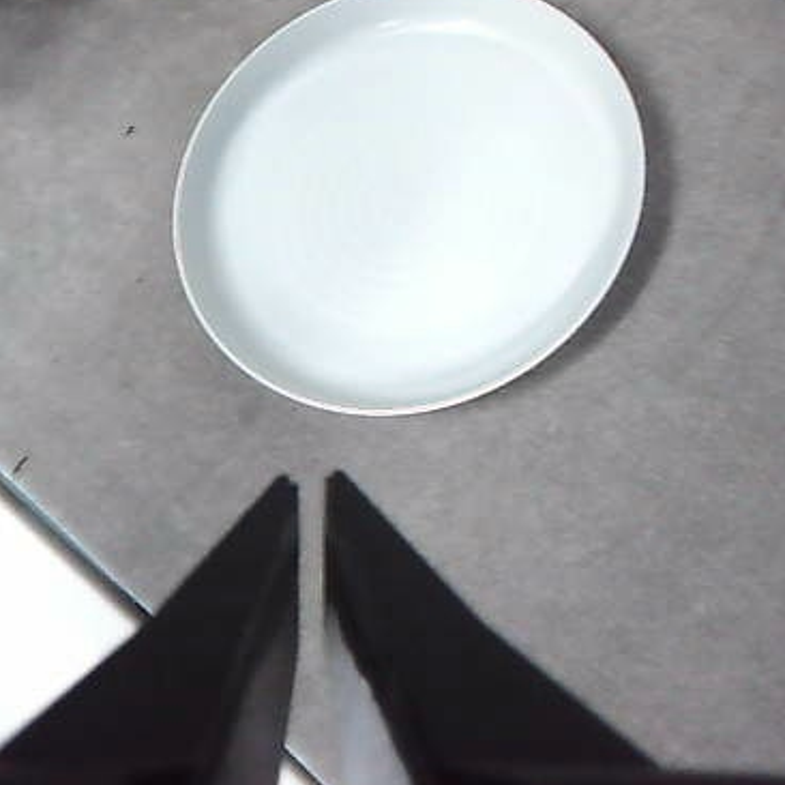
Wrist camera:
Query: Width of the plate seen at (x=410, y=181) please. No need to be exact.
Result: 0.18 meters.
